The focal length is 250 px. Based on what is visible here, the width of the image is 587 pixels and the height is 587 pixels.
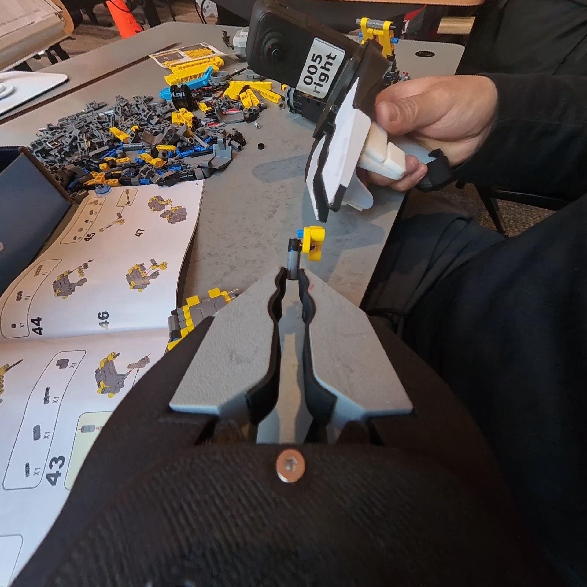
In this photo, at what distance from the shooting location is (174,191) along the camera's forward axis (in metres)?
0.26

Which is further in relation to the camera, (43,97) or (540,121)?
(43,97)

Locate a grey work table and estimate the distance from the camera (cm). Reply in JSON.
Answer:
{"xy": [254, 197], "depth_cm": 25.6}

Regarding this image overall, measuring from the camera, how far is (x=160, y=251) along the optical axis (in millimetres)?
205

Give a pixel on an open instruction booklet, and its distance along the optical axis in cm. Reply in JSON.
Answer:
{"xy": [105, 254], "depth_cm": 20.7}

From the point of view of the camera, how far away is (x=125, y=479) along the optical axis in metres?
0.05

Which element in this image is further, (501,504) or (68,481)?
(68,481)

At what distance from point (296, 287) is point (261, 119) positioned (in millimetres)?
288

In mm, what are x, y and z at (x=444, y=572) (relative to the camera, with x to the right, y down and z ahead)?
(23, 43, 38)

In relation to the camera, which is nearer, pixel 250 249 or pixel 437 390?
pixel 437 390

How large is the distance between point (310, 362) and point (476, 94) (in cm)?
25.9

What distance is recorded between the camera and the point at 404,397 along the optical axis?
0.07 m

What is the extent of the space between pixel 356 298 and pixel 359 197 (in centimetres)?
8.4

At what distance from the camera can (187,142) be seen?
0.30 m

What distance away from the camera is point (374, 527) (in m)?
0.04

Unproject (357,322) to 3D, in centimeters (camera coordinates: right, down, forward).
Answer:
(2.4, 1.1, 9.2)

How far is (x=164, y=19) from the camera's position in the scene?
315.6 cm

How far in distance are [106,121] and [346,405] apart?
0.47 m

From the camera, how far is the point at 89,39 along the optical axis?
282.3cm
